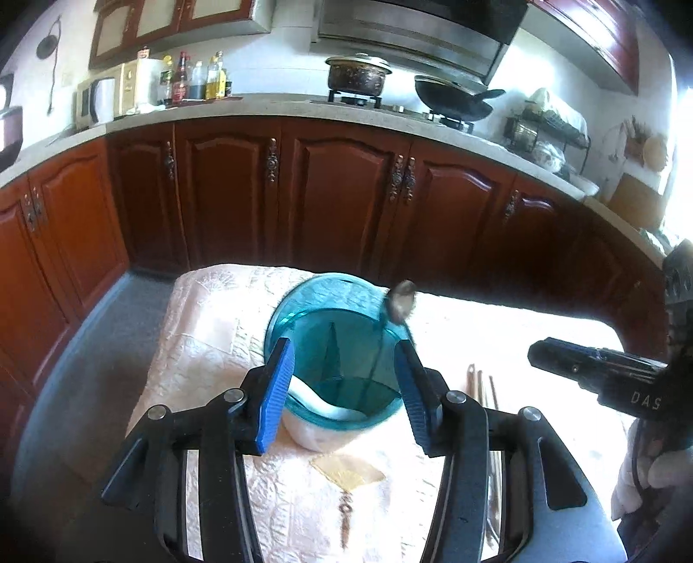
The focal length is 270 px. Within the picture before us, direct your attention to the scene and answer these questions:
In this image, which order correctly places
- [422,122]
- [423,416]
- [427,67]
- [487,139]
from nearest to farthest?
[423,416] → [422,122] → [427,67] → [487,139]

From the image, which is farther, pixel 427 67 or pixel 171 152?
pixel 427 67

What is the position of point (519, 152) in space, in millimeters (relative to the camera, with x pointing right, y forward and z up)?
(783, 890, 583)

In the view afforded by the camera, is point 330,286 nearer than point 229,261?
Yes

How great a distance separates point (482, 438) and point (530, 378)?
38.7cm

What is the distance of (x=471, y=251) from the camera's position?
3.049 ft

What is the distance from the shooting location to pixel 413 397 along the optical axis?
0.281 feet

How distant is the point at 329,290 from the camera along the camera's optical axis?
229mm

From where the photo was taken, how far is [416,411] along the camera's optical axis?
0.081 m

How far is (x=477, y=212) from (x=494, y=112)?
761 millimetres

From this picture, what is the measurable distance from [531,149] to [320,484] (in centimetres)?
146.5

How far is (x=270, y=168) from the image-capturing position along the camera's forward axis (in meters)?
0.780

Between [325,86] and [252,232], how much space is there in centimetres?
81.2

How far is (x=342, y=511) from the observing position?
0.591 feet

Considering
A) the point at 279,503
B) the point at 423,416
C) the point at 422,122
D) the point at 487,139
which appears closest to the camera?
the point at 423,416

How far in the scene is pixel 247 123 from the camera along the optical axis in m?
0.682

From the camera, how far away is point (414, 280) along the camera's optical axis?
102.8 centimetres

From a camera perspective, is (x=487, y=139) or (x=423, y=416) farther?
(x=487, y=139)

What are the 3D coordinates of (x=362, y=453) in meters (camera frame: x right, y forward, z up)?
(0.020, 0.234, -0.173)

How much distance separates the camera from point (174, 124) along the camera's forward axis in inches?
25.87

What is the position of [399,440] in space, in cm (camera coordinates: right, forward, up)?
(6.2, 25.0, -16.9)

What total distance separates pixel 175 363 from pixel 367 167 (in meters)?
0.738

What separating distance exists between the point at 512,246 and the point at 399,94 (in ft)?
2.893
